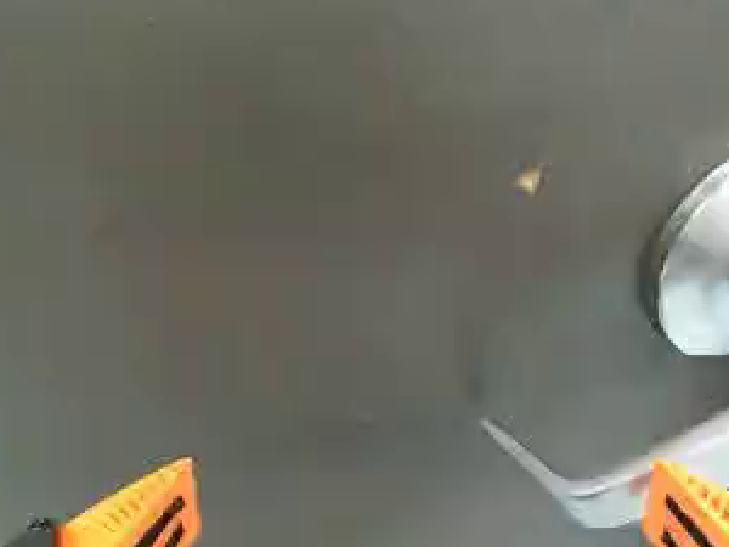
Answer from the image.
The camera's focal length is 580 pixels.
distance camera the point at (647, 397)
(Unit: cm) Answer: It's roughly 23 centimetres from the lens.
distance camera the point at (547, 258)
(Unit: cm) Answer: It's roughly 19 centimetres from the lens.
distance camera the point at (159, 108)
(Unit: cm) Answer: It's roughly 16 centimetres from the lens.
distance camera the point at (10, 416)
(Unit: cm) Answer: It's roughly 20 centimetres from the lens.
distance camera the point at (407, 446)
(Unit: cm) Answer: It's roughly 23 centimetres from the lens.
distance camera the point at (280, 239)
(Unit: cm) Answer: It's roughly 18 centimetres from the lens.
